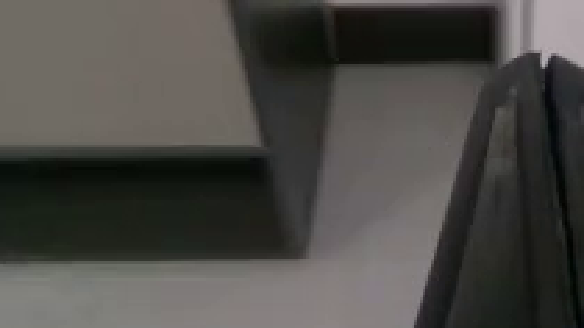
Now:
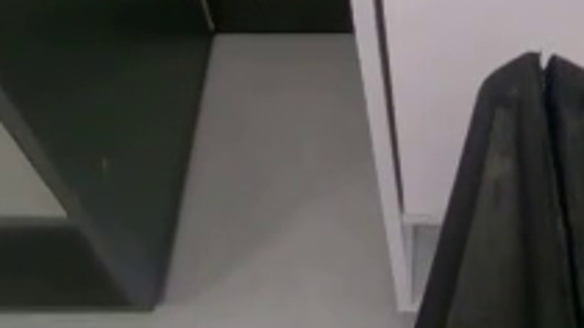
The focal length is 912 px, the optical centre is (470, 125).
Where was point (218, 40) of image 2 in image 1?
[339, 69]
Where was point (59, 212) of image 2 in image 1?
[253, 145]
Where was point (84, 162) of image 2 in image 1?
[274, 106]
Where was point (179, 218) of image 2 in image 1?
[316, 197]
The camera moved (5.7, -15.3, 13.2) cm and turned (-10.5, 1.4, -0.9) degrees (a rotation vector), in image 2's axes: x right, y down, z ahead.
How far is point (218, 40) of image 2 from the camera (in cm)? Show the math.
Same point in image 1: (339, 69)
Lens distortion: small
With the camera's turn undone = (339, 69) rotated by (10.5, -1.4, 0.9) degrees = (314, -106)
Disparity in y = -106 − 40 = -146 px
Pixels from centre = -106 − 125 = -231 px
Depth = (focal length × move down − pixels from centre × move ahead) ÷ disparity = (912 × (-15.3) − (-231) × 13.2) ÷ (-146) = (-13953.6 − (-3049.2)) ÷ (-146) = -10904.4 ÷ (-146) = 74.7 cm
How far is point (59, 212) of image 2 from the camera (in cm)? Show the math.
Same point in image 1: (253, 145)
Lens distortion: small
With the camera's turn undone = (253, 145) rotated by (10.5, -1.4, 0.9) degrees = (227, -28)
Disparity in y = -28 − 212 = -240 px
Pixels from centre = -28 − 125 = -153 px
Depth = (focal length × move down − pixels from centre × move ahead) ÷ disparity = (912 × (-15.3) − (-153) × 13.2) ÷ (-240) = (-13953.6 − (-2019.6)) ÷ (-240) = -11934 ÷ (-240) = 49.7 cm
